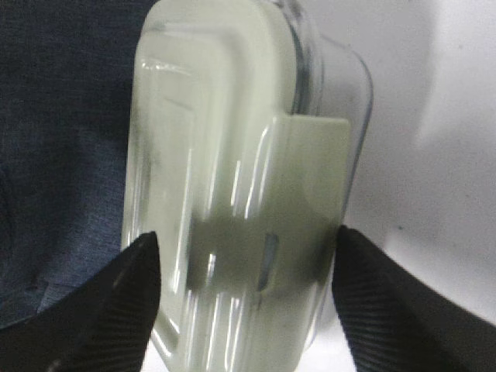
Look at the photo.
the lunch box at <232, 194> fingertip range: 0.9 inches.
